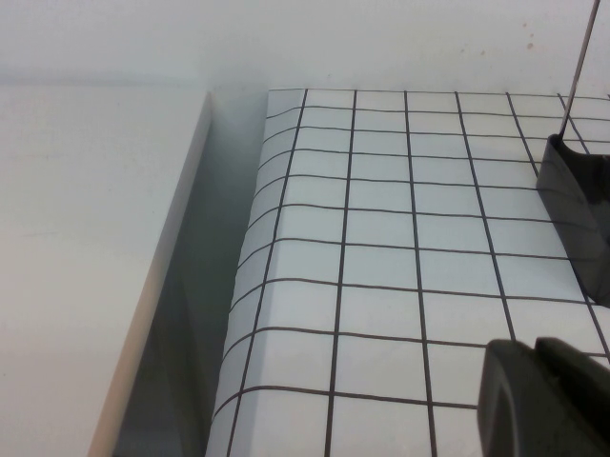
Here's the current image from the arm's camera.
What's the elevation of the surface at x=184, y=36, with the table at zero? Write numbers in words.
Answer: five centimetres
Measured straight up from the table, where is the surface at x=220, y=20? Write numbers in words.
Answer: seven centimetres
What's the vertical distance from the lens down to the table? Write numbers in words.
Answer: twenty-five centimetres
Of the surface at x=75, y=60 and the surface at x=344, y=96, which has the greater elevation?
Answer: the surface at x=75, y=60
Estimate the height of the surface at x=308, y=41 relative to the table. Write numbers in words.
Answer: five centimetres
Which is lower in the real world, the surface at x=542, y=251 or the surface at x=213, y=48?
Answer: the surface at x=542, y=251
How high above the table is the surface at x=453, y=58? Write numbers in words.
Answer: three centimetres
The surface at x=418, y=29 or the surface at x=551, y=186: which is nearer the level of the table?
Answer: the surface at x=551, y=186
